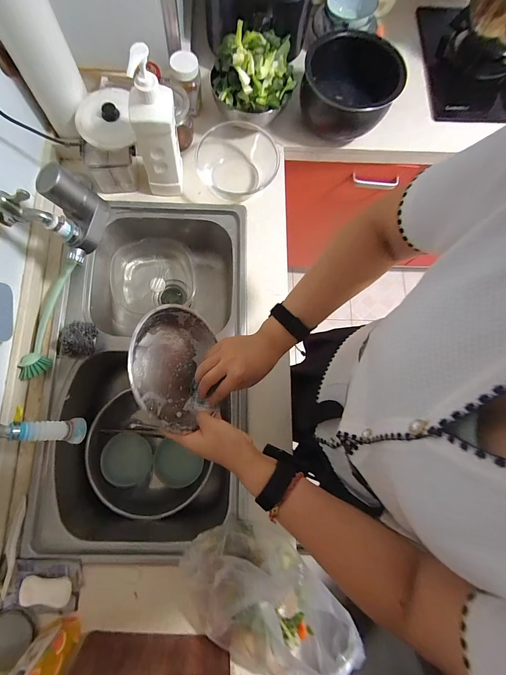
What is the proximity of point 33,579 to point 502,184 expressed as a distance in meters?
0.842

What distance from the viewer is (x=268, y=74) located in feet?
2.133

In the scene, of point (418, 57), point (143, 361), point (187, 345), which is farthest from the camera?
point (418, 57)

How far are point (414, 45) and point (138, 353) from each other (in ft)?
3.785

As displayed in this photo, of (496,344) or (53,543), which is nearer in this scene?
(496,344)

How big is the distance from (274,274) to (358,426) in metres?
0.459

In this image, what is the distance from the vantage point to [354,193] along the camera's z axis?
0.952 meters

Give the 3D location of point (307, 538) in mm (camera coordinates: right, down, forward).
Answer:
(59, 231, 341)

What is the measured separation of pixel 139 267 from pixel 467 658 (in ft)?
2.890

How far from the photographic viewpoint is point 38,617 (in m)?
0.490

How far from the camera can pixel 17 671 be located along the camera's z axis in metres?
0.391

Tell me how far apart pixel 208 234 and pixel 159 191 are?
6.08 inches

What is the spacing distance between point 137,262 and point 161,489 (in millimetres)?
611

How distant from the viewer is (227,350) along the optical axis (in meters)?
0.435

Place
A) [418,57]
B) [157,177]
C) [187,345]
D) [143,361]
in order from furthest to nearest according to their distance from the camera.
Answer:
[418,57]
[157,177]
[187,345]
[143,361]

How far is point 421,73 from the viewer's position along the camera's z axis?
0.857m

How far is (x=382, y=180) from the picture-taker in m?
0.895

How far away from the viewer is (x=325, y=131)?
755 millimetres

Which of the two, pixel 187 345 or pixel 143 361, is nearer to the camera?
pixel 143 361

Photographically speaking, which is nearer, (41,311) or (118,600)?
(118,600)

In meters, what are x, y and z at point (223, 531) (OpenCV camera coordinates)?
(-0.060, 0.357, 0.530)

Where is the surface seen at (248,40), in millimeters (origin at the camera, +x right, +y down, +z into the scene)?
(-16, -647, 641)

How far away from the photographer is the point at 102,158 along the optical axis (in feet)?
2.064
